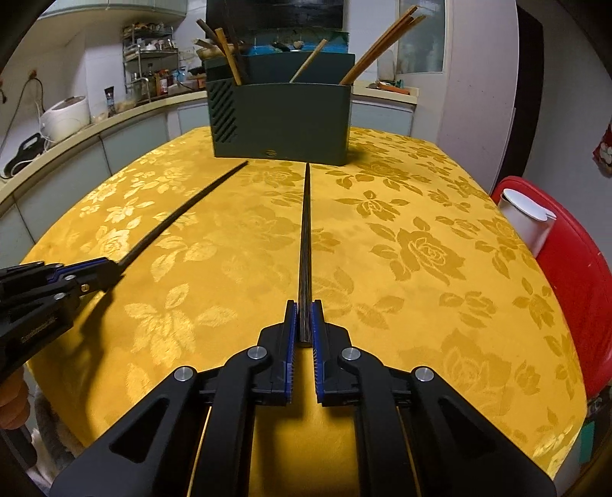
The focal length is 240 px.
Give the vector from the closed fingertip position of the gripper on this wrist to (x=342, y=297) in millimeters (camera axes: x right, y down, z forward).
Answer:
(22, -8, 12)

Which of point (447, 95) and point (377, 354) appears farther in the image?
point (447, 95)

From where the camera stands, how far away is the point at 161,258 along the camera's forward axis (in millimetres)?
162

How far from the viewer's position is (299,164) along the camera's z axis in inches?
12.05

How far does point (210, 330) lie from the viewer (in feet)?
0.392

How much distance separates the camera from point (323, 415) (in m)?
0.088

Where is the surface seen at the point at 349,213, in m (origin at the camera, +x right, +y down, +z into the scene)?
(0.042, -0.034, 0.212)

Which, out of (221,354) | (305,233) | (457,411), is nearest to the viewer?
(457,411)

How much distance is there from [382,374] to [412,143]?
1.742 ft

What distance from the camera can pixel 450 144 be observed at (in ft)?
2.094

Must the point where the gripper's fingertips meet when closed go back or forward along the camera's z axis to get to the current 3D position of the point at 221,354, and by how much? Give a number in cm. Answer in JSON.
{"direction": "back", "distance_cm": 2.0}

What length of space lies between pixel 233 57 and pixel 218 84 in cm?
5.1

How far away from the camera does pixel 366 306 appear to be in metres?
0.135

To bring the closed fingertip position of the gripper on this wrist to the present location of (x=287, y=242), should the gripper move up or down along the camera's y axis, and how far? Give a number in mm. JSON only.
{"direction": "up", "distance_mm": 43}

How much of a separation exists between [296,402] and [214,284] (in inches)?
3.54

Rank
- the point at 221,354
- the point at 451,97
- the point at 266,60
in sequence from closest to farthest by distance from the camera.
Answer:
the point at 221,354
the point at 266,60
the point at 451,97

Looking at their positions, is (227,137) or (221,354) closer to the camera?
(221,354)

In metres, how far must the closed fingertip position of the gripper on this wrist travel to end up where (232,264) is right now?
0.066

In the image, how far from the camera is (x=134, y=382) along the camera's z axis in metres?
0.088

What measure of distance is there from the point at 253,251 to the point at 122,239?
139 mm

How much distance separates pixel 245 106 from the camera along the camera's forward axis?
0.902 feet

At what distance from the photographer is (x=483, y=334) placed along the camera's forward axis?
0.373 feet

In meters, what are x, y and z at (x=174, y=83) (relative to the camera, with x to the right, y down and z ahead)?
(-0.833, -1.073, 1.054)

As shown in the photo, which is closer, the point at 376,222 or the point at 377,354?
the point at 377,354

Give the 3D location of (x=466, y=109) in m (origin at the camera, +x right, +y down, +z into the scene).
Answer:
(0.543, -0.473, 0.540)

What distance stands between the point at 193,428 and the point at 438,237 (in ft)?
0.720

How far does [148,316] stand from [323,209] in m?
0.171
